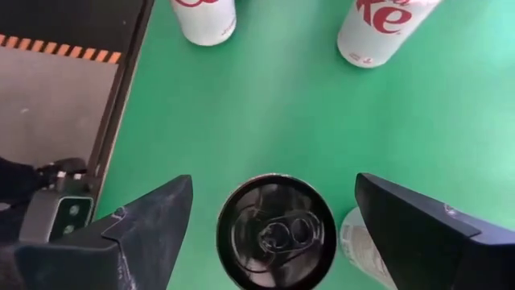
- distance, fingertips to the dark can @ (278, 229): 2.0 centimeters.
